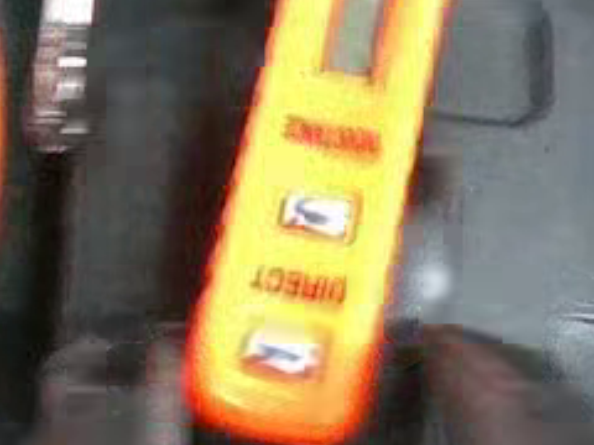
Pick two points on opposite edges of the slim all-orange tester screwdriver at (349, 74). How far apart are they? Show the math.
Real size ~ 1.6 cm
Opposite edges: (267, 58), (432, 91)
Apparent size = sqrt((432 - 267)**2 + (91 - 58)**2) = 168 px
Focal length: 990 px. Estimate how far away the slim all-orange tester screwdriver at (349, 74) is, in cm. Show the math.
Distance from the camera = focal length * real size / apparent size = 990 * 1.6 / 168 = 9.4 cm
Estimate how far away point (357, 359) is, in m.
0.082
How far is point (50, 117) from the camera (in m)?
0.111
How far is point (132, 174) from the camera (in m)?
0.116
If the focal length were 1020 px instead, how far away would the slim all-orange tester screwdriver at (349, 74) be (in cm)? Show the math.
Distance from the camera = focal length * real size / apparent size = 1020 * 1.6 / 168 = 9.7 cm
